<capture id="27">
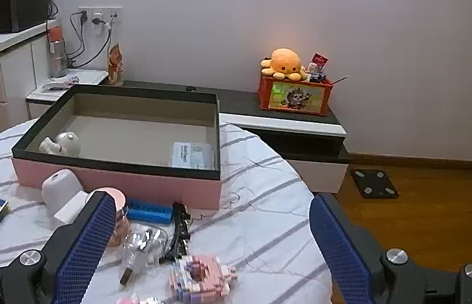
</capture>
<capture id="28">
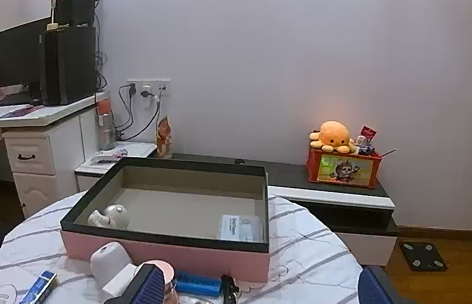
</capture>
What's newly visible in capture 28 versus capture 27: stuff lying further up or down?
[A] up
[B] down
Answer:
A
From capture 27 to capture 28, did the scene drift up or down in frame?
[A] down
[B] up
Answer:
A
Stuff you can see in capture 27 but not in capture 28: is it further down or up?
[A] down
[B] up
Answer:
A
